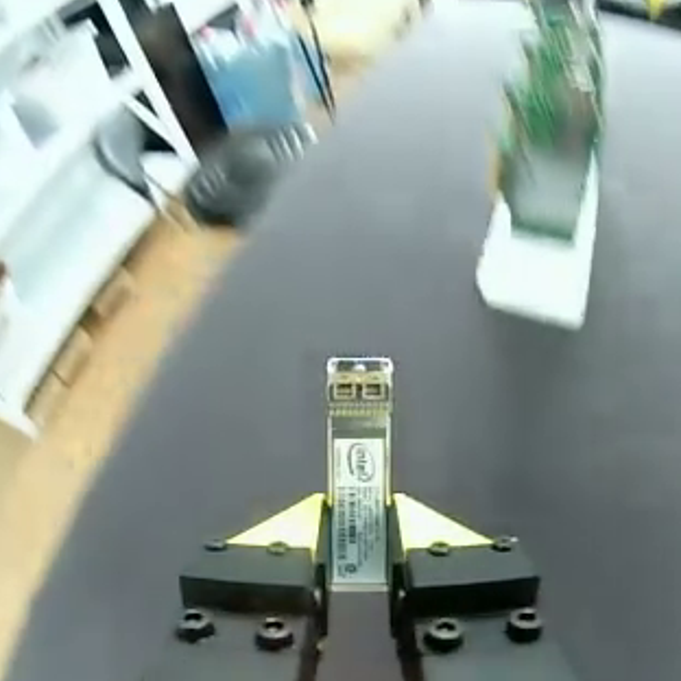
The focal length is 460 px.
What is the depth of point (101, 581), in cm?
26.1
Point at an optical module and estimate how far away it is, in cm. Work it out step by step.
Position in the image: (359, 426)
Opposite edges: (326, 474), (391, 474)
Apparent span = 391 - 326 = 65 px
Real span ~ 1.6 cm
Depth = focal length * real span / apparent span = 460 * 1.6 / 65 = 11.3 cm
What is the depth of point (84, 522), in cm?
28.8
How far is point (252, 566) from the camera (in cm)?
7.8
